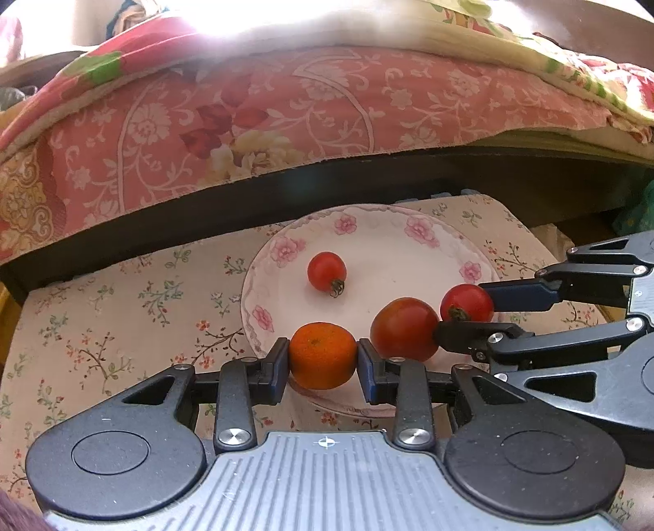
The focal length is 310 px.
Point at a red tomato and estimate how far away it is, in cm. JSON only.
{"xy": [403, 329], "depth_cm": 16.3}
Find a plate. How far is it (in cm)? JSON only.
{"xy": [396, 251], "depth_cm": 25.3}
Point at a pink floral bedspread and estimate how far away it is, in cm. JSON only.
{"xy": [182, 130], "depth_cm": 22.4}
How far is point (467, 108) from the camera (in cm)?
27.6
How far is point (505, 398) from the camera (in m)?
0.072
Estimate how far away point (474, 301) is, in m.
0.151
